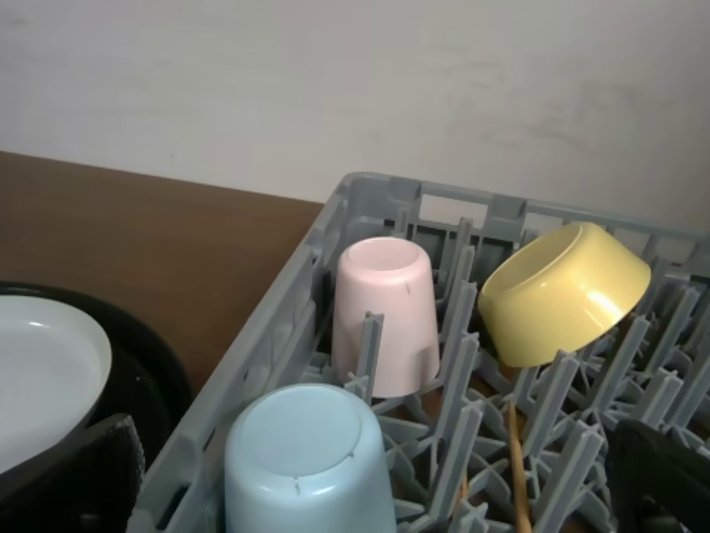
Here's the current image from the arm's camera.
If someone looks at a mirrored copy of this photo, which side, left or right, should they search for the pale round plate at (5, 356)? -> right
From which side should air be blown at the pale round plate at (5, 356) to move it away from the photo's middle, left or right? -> right
